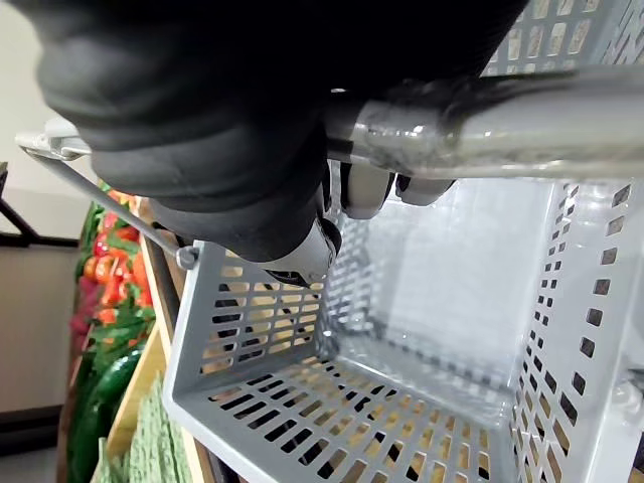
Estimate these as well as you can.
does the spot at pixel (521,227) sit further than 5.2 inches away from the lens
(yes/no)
yes

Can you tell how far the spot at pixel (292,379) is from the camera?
Maybe 31.7 centimeters.

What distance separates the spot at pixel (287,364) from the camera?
Roughly 33.7 centimeters.

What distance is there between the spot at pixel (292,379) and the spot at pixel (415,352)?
About 13.6 centimeters apart.

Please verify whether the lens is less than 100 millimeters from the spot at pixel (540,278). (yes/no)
no

